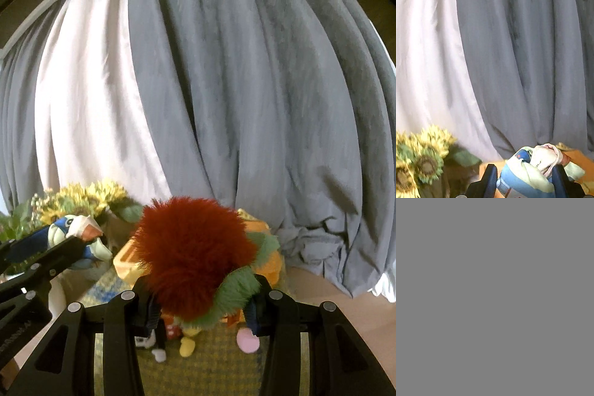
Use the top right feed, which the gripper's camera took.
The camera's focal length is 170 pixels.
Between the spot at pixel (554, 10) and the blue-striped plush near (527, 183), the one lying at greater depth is the spot at pixel (554, 10).
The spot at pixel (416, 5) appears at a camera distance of 442 millimetres.
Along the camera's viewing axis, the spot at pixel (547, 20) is 444 millimetres out.
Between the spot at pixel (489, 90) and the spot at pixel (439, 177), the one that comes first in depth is the spot at pixel (439, 177).
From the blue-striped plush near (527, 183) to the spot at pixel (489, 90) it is 380 millimetres.
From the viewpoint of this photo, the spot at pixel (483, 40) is 448 millimetres away.
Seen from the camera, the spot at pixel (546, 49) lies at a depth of 451 millimetres.
